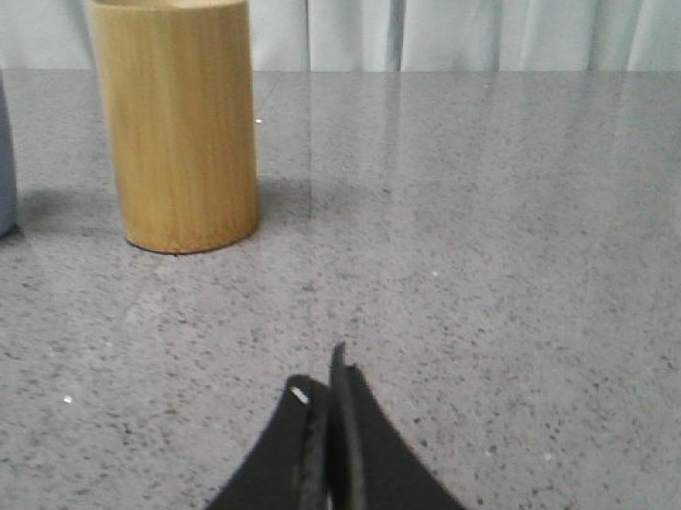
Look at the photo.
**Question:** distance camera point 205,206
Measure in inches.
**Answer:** 13.2in

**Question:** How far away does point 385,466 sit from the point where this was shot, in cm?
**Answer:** 8.1cm

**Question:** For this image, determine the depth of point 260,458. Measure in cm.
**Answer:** 8.3cm

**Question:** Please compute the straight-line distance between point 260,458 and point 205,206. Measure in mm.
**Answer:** 264mm

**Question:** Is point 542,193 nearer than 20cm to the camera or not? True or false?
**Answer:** false

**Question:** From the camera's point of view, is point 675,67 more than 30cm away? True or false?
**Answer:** true

